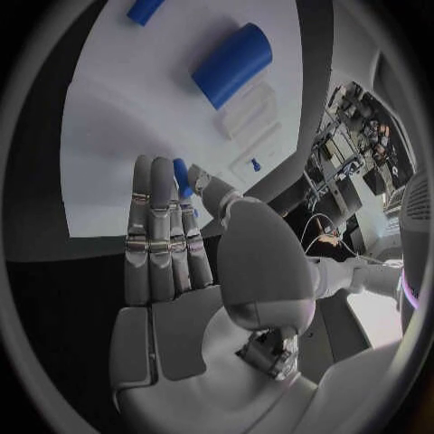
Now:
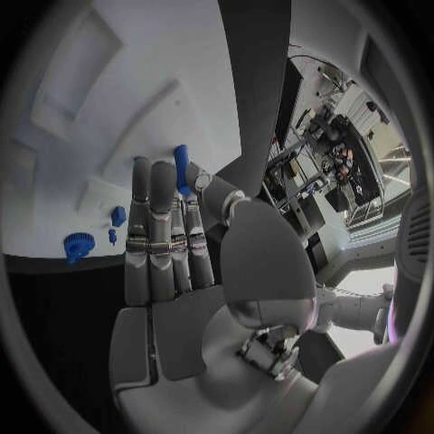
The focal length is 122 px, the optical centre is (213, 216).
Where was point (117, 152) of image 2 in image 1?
[242, 152]
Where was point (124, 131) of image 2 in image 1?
[250, 142]
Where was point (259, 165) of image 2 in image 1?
[305, 153]
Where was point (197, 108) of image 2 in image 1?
[282, 129]
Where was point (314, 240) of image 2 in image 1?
[352, 225]
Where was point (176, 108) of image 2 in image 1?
[274, 131]
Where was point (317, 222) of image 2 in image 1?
[354, 205]
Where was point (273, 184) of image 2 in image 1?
[311, 167]
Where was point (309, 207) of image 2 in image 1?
[346, 189]
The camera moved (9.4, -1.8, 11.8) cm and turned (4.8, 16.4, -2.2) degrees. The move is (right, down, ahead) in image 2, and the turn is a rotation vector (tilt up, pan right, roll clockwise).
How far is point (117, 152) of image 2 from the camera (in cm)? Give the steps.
Match in image 1: (242, 152)
Lens distortion: too large to triangulate
Depth by eye ≈ 9.6 cm
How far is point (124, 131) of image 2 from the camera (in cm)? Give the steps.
Match in image 1: (250, 142)
Lens distortion: too large to triangulate
Depth by eye ≈ 8.6 cm
